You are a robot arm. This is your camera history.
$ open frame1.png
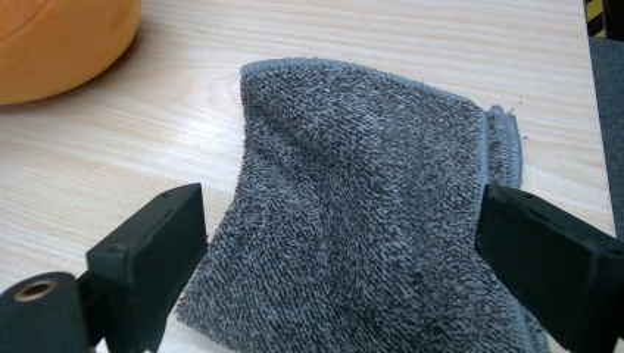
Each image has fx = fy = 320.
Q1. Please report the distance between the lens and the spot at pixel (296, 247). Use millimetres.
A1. ~136 mm

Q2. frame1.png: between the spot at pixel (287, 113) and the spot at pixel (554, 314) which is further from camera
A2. The spot at pixel (287, 113)

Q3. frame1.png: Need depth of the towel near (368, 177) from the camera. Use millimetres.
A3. ~128 mm

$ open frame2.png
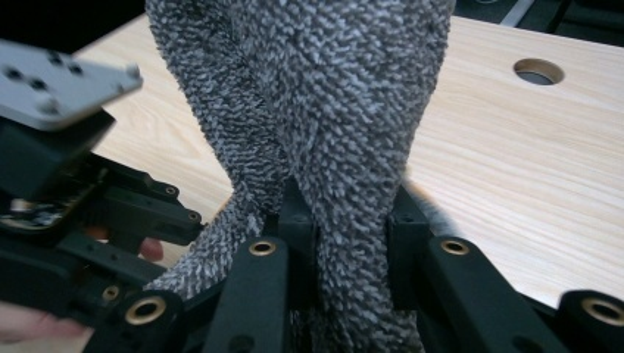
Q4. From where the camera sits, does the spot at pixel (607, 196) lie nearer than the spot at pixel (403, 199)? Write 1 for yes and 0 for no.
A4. 0

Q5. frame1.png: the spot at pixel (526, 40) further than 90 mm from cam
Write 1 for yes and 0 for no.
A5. 1

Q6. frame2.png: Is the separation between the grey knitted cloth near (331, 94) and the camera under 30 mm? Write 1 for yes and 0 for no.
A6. 0

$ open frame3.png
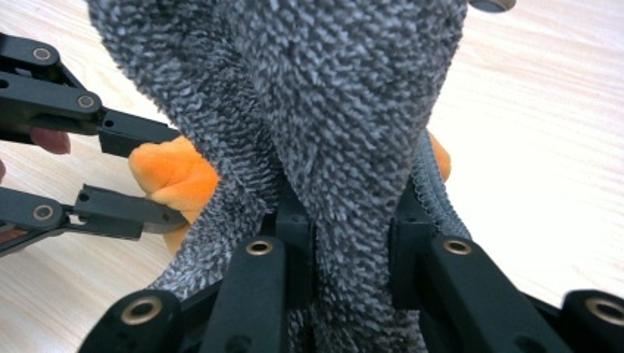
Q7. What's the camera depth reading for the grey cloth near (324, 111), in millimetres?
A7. ~63 mm

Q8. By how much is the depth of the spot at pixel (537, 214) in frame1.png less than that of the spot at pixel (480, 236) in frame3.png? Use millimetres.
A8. 143 mm

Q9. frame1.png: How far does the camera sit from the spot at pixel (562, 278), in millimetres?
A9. ~65 mm

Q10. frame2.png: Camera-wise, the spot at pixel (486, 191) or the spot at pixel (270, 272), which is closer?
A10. The spot at pixel (270, 272)

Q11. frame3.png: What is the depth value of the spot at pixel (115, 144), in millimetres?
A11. ~137 mm

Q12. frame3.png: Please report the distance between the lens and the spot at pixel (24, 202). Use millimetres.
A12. ~104 mm

